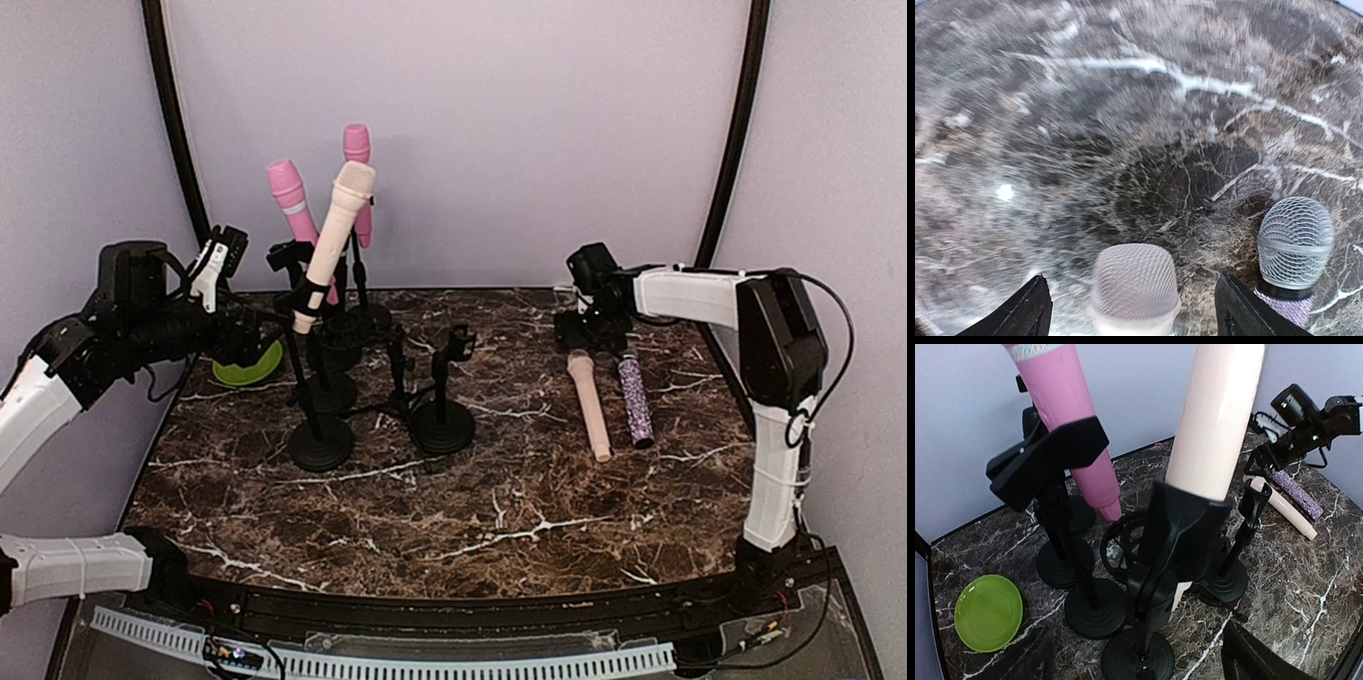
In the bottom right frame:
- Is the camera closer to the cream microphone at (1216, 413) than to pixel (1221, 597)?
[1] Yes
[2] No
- 1
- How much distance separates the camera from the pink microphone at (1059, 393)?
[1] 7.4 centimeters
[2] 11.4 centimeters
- 2
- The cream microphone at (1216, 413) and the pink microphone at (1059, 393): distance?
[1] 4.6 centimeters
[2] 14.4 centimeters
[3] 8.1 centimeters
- 3
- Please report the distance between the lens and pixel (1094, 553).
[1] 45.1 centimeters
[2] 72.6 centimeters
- 1
